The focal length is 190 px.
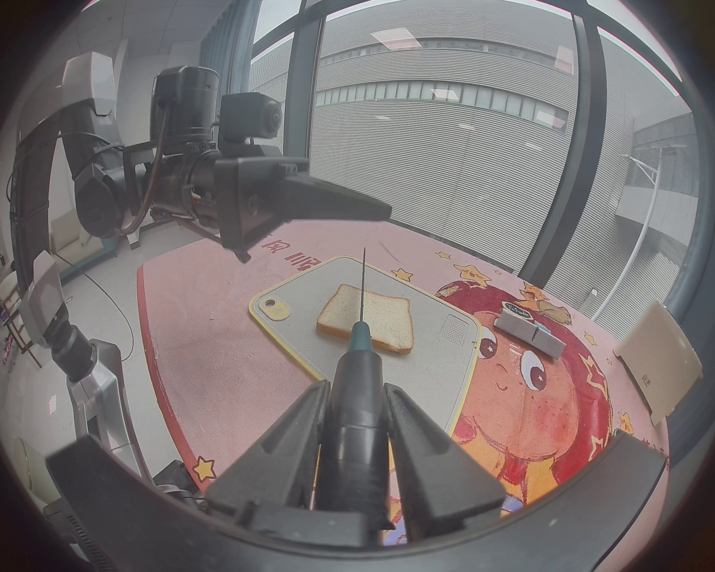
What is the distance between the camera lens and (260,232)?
0.114m

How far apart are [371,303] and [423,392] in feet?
0.391

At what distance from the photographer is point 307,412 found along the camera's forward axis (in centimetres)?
6.3

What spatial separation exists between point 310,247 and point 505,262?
2.803 feet

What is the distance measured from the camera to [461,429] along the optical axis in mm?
137

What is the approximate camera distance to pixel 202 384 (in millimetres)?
140

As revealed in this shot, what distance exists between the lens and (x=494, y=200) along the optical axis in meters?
0.680

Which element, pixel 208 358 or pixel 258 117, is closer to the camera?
pixel 258 117

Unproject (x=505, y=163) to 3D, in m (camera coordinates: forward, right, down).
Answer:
(0.582, 0.602, -0.495)

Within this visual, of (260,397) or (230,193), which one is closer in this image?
(230,193)

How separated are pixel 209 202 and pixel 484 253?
98.6cm

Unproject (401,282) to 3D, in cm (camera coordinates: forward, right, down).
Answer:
(31.0, 7.3, -0.6)

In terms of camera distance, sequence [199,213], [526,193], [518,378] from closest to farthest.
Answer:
1. [199,213]
2. [518,378]
3. [526,193]

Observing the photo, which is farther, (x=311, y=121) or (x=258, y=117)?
(x=311, y=121)

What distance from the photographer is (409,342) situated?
0.198 m

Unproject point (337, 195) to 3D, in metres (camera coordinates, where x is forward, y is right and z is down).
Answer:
(0.117, -0.012, -0.058)

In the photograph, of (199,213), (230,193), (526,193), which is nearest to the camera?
(230,193)

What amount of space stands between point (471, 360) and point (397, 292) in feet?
0.448

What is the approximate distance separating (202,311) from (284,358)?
0.136 metres

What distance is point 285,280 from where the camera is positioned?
0.277m

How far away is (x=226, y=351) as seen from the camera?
0.571 feet

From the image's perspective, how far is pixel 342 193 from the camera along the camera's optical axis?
0.384 feet

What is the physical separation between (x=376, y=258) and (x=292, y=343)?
0.238 meters
